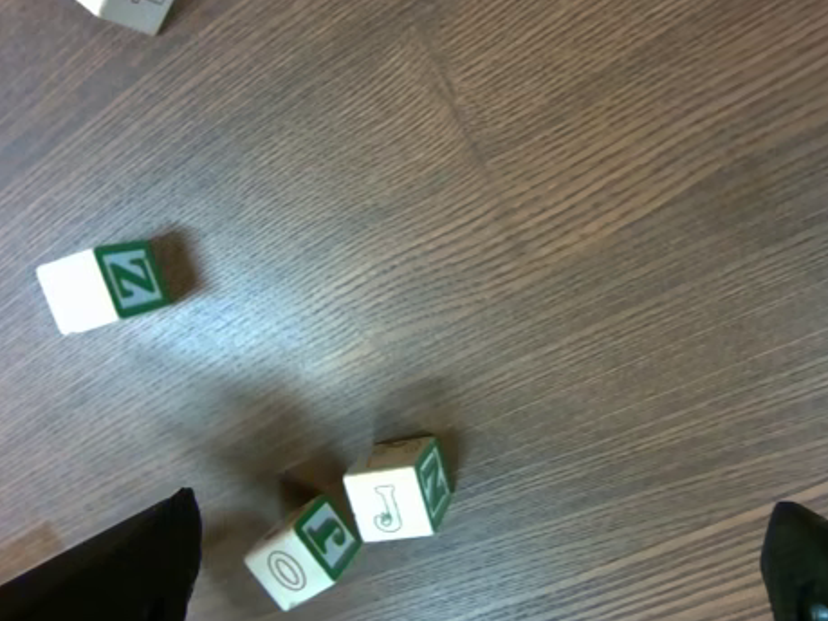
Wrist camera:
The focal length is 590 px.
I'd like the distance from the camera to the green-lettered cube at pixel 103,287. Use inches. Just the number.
8.9

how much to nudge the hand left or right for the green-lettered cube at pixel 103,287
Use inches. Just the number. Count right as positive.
-5.8

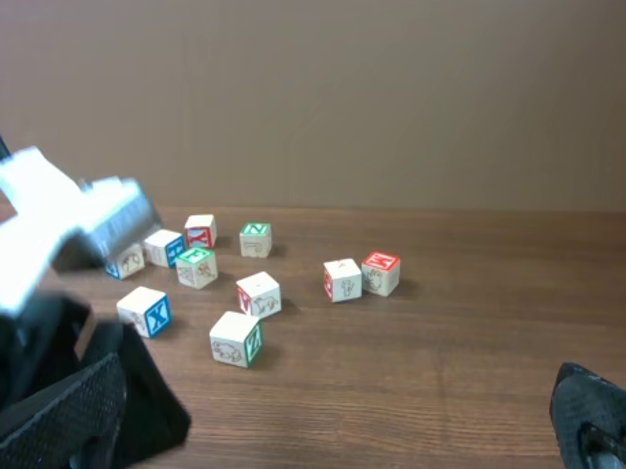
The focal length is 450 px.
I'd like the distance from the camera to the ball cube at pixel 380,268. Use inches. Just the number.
17.1

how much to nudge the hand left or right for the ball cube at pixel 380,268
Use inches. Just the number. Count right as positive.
+1.5

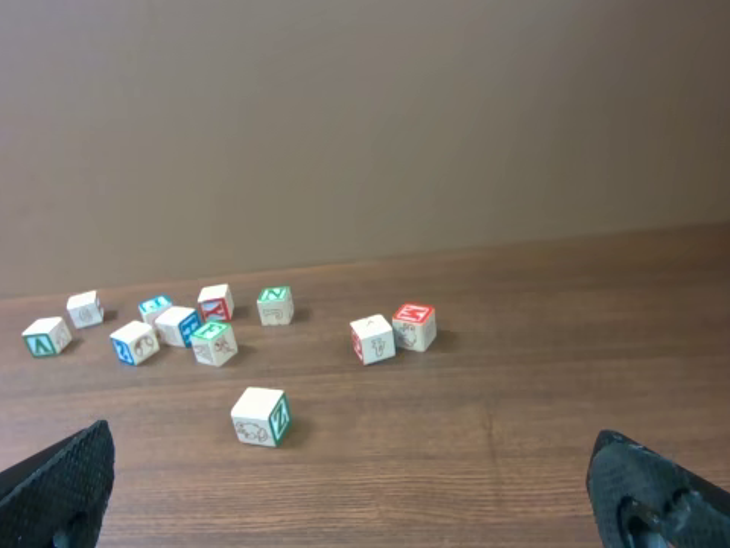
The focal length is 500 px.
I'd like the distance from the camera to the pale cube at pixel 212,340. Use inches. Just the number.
17.8

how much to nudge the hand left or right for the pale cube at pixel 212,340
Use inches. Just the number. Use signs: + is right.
-5.1

